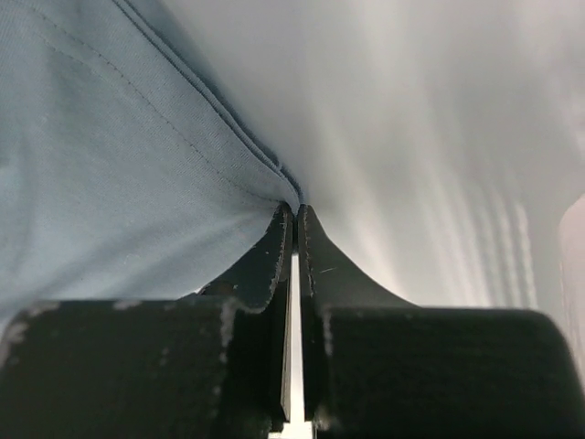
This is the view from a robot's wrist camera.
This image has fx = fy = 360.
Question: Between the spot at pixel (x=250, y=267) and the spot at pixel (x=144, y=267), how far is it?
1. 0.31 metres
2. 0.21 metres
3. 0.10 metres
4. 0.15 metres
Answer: 3. 0.10 metres

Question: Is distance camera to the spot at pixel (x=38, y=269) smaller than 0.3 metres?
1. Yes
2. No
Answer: 1. Yes

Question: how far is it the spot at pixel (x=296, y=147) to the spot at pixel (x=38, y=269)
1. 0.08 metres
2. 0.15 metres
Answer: 2. 0.15 metres

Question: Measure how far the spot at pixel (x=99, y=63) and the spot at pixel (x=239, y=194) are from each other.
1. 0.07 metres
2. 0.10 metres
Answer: 1. 0.07 metres

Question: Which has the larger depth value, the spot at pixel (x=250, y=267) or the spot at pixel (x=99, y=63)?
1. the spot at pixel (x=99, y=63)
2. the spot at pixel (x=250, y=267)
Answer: 1. the spot at pixel (x=99, y=63)

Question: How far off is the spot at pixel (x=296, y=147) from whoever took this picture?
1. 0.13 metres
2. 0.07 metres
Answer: 1. 0.13 metres

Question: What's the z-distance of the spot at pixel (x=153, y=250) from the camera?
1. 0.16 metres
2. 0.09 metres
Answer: 1. 0.16 metres

